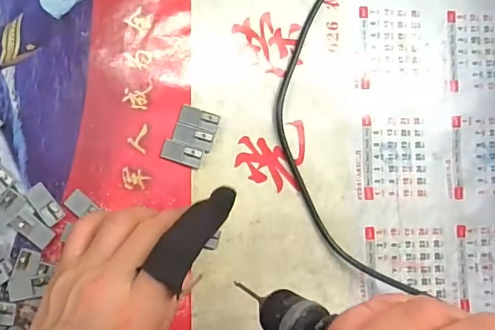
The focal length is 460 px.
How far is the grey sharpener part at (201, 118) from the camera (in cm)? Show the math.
Opposite edges: (179, 113), (218, 124)
Real size ≈ 2.8 cm
Size in pixels = √((218 − 179)² + (124 − 113)²) = 41 px
Distance from the camera = focal length × real size / size in pixels = 460 × 2.8 / 41 = 31.4 cm
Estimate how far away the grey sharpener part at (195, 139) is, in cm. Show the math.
Opposite edges: (173, 132), (212, 145)
Real size ≈ 2.9 cm
Size in pixels = √((212 − 173)² + (145 − 132)²) = 41 px
Distance from the camera = focal length × real size / size in pixels = 460 × 2.9 / 41 = 32.5 cm
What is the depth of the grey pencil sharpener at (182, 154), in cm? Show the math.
Opposite edges: (162, 146), (202, 160)
Real size ≈ 2.9 cm
Size in pixels = √((202 − 162)² + (160 − 146)²) = 42 px
Distance from the camera = focal length × real size / size in pixels = 460 × 2.9 / 42 = 31.8 cm
